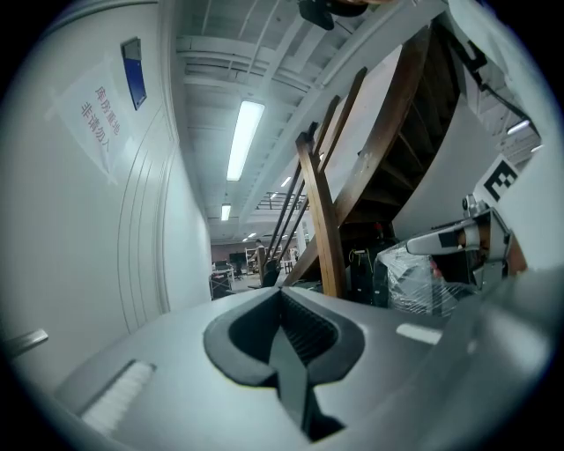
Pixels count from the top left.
Query: Depth check: is point x=263, y=127 in front of point x=205, y=162 from the camera's point of view?
[A] No
[B] Yes
Result: B
Query: So how far away from us is point x=306, y=284 in this picture?
[A] 51 cm
[B] 30 cm
[C] 85 cm
[D] 143 cm
Result: D
Query: Depth check: which is nearer the camera, point x=260, y=254 or point x=188, y=151?
[A] point x=260, y=254
[B] point x=188, y=151
Result: B
Query: I want to know how far point x=323, y=137 is from the camera.
[A] 70 cm
[B] 30 cm
[C] 46 cm
[D] 107 cm
Result: D
Query: Not the pixel distance, the real one: how far is point x=263, y=127 from point x=323, y=137?
[A] 38 cm
[B] 72 cm
Result: B
